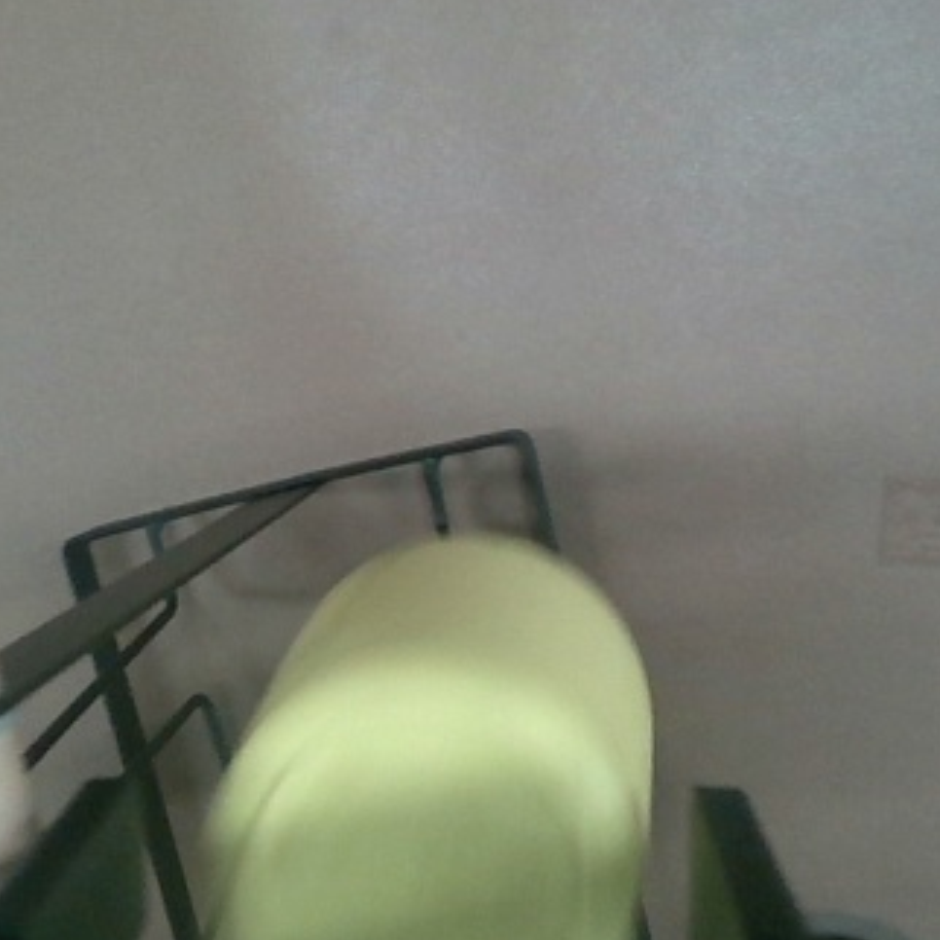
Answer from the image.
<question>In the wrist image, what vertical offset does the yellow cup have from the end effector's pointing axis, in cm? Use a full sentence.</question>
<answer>To line the gripper up with the yellow cup in its own frame, it must move 1.0 cm up.</answer>
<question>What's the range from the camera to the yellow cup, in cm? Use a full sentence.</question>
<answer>The camera sees the yellow cup at a depth of 15.2 cm.</answer>
